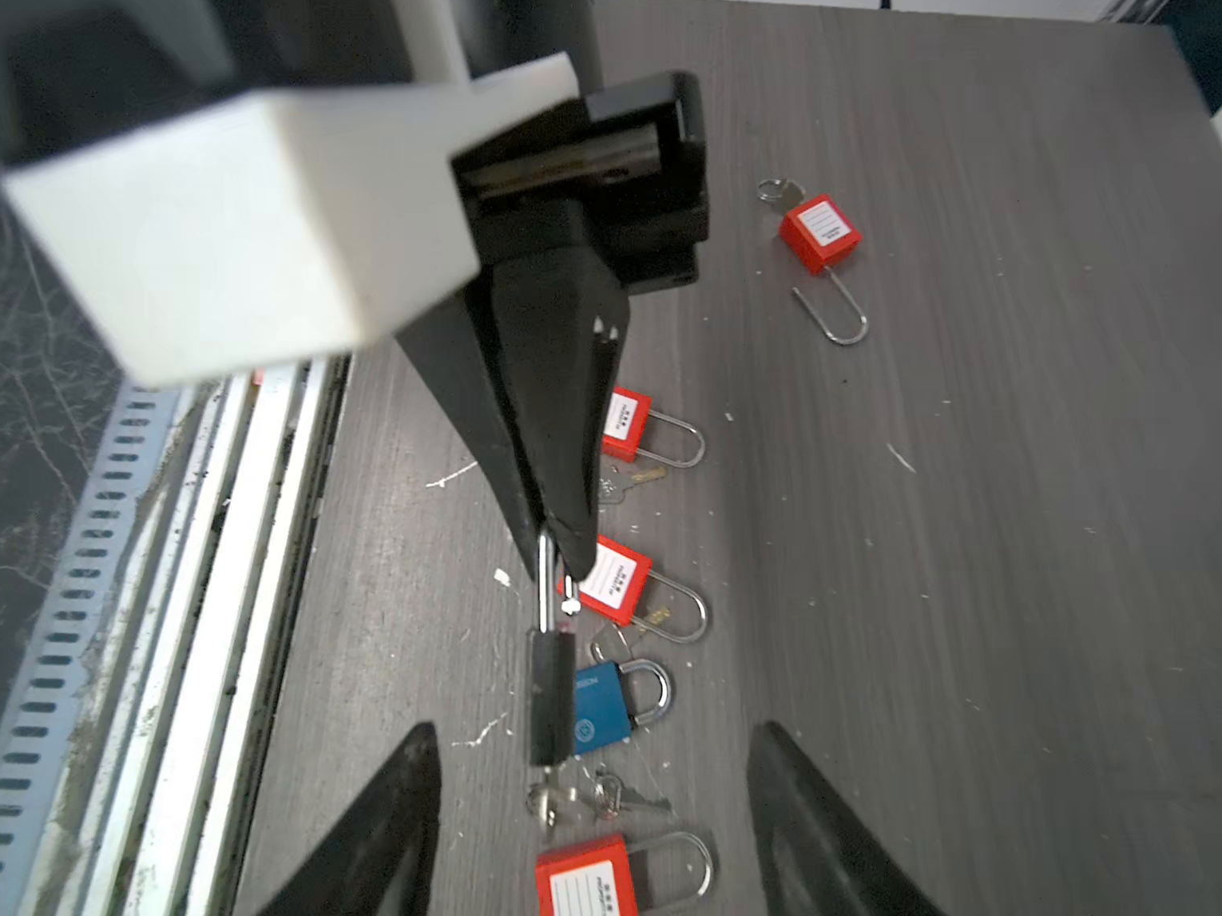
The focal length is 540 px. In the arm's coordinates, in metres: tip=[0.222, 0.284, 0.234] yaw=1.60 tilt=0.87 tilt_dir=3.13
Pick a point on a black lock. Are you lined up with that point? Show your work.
Black lock: at (550, 695)
Where the gripper would land if lowered vertically: (574, 704)
Error right in the picture ≈ -0.009 m
Error up in the picture ≈ 0.007 m
Picture right, in the arm's axes = (cos(yaw), sin(yaw)) = (cos(1.60), sin(1.60)) = (-0.029, 1.000)
Picture up, in the arm's axes = (-sin(yaw), cos(yaw)) = (-1.000, -0.029)
Move = error right * picture right + error up * picture up = -0.009 * (-0.029, 1.000) + 0.007 * (-1.000, -0.029) = (-0.007, -0.009) m
Target = tip + move = (0.222, 0.284) + (-0.007, -0.009) = (0.215, 0.275) m
Distance to move = sqrt((-0.007)^2 + (-0.009)^2) = 0.011 m
Lined up (within 0.02 m)? 0.011 < 0.02, so yes
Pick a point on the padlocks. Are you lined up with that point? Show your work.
Padlocks: at (619, 580)
Where the gripper would land if lowered vertically: (574, 704)
Error right in the picture ≈ 0.024 m
Error up in the picture ≈ 0.060 m
Picture right, in the arm's axes = (cos(yaw), sin(yaw)) = (cos(1.60), sin(1.60)) = (-0.029, 1.000)
Picture up, in the arm's axes = (-sin(yaw), cos(yaw)) = (-1.000, -0.029)
Move = error right * picture right + error up * picture up = 0.024 * (-0.029, 1.000) + 0.060 * (-1.000, -0.029) = (-0.061, 0.022) m
Target = tip + move = (0.222, 0.284) + (-0.061, 0.022) = (0.161, 0.306) m
Distance to move = sqrt((-0.061)^2 + 0.022^2) = 0.065 m
Lined up (within 0.02 m)? 0.065 >= 0.02, so no
